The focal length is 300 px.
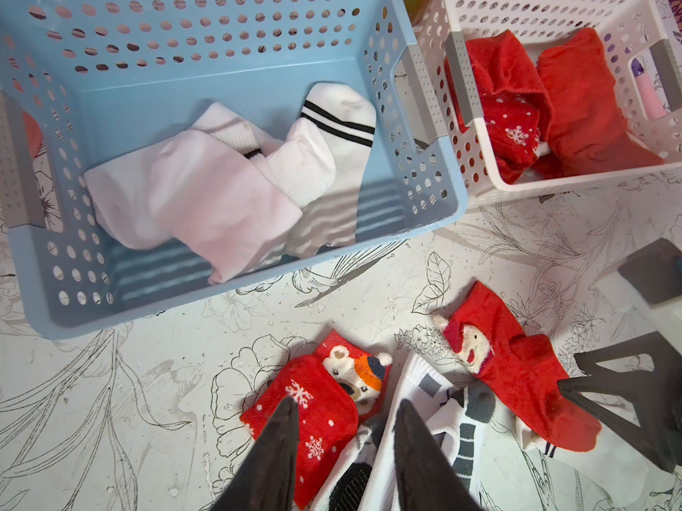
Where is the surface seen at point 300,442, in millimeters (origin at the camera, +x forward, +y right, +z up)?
(239, -31, -138)

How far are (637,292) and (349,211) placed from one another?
230 millimetres

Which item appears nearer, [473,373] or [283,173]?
[283,173]

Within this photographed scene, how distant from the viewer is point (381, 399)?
27.8cm

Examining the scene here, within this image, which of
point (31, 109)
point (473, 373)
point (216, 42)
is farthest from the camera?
point (473, 373)

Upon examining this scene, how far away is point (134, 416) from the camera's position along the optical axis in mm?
240

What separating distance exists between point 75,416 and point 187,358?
0.271 feet

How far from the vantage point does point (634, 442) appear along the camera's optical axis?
0.229 m

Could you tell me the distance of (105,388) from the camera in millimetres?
239

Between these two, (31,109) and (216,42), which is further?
(216,42)

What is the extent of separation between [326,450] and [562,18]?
0.520 m

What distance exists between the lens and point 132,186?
0.249m

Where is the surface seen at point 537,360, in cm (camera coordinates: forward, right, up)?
(31.5, 21.0, -10.5)

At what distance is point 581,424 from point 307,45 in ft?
1.490

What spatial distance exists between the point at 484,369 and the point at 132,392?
1.037ft

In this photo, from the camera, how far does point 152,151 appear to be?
0.262m

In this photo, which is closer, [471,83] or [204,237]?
[204,237]

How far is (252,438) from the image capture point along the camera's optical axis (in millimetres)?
256

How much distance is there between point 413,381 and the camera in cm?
26.9

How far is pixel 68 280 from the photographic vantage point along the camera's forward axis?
7.43 inches

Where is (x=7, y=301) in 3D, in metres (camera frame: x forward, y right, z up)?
(0.232, -0.253, -0.033)

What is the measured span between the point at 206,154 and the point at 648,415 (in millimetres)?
383

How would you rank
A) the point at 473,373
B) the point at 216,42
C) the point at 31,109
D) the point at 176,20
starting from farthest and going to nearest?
1. the point at 473,373
2. the point at 216,42
3. the point at 176,20
4. the point at 31,109
